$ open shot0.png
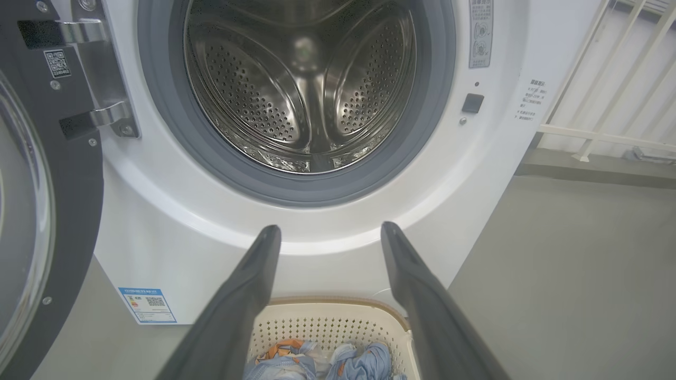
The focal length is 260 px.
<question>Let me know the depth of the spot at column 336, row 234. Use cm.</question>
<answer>About 41.1 centimetres.</answer>
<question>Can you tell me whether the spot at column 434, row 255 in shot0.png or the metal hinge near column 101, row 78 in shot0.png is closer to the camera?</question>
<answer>The metal hinge near column 101, row 78 in shot0.png.</answer>
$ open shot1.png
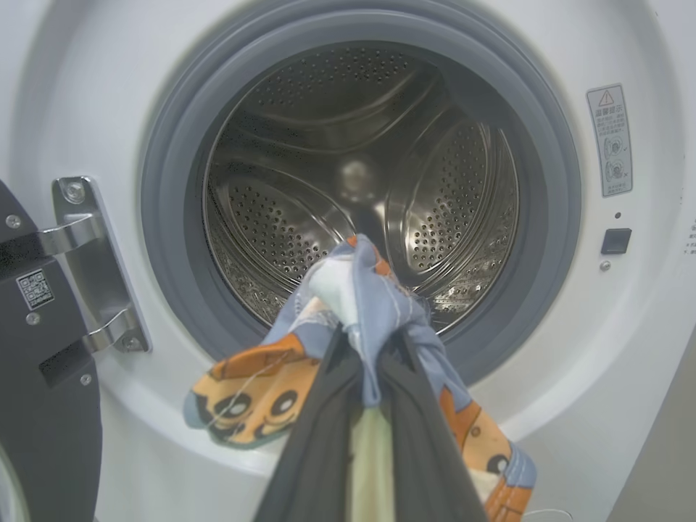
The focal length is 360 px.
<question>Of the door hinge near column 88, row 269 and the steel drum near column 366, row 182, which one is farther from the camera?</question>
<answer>The steel drum.</answer>
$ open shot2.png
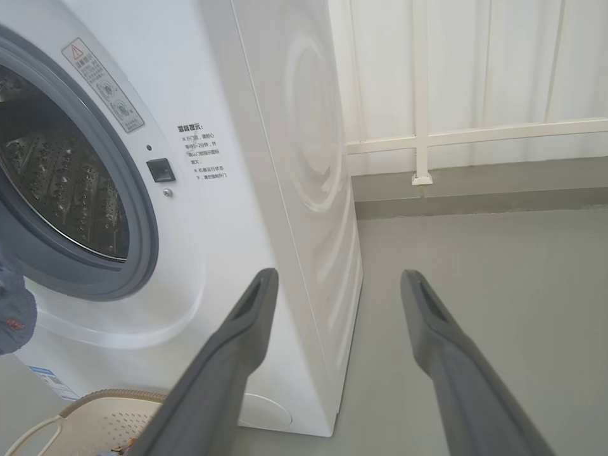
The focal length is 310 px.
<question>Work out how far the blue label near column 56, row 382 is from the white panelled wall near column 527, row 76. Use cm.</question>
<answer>About 144.8 centimetres.</answer>
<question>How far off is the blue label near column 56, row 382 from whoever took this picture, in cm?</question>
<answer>About 61.0 centimetres.</answer>
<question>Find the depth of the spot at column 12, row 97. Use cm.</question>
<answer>About 49.1 centimetres.</answer>
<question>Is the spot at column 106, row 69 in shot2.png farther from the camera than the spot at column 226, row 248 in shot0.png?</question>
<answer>No.</answer>
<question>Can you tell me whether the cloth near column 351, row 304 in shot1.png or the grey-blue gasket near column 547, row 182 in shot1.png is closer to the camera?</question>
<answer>The cloth.</answer>
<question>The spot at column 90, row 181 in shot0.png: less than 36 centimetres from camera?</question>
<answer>Yes.</answer>
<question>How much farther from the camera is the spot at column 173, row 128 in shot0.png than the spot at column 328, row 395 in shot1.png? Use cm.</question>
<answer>22.3 centimetres.</answer>
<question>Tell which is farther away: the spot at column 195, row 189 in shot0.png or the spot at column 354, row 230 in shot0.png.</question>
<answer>The spot at column 354, row 230 in shot0.png.</answer>
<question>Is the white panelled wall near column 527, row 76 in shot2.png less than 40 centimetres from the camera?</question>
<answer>No.</answer>
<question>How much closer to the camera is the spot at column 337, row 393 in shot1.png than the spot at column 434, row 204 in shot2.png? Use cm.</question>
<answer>96.5 centimetres.</answer>
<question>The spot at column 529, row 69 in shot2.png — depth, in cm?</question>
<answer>About 92.4 centimetres.</answer>
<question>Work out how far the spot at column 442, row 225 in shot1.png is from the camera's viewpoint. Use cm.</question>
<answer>About 63.9 centimetres.</answer>
